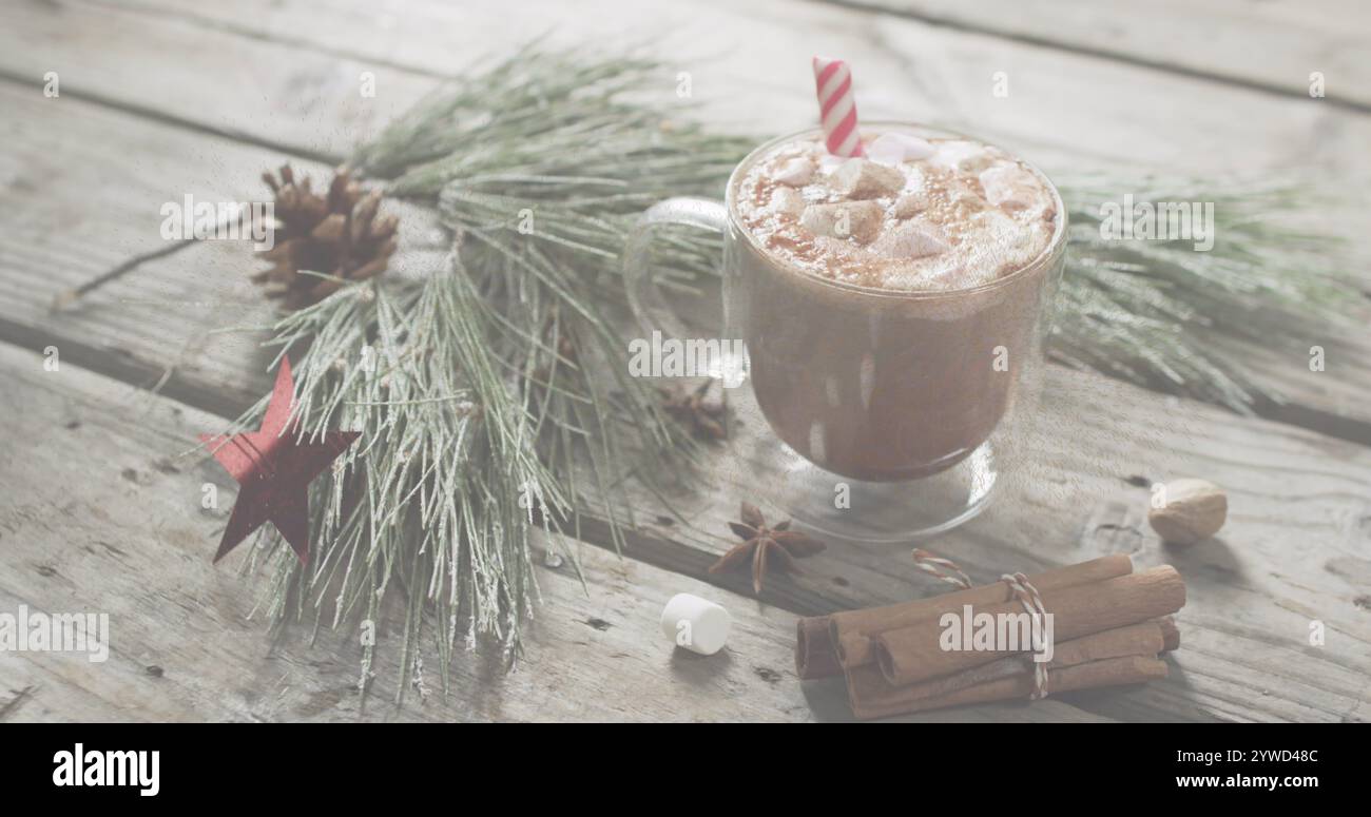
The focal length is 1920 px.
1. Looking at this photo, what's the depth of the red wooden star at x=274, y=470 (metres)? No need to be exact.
about 0.47 metres
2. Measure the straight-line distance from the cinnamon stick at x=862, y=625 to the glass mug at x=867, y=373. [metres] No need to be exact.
about 0.06 metres
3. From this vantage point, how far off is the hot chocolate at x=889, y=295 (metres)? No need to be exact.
about 0.44 metres
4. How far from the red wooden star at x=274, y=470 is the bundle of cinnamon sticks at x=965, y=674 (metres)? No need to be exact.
about 0.17 metres
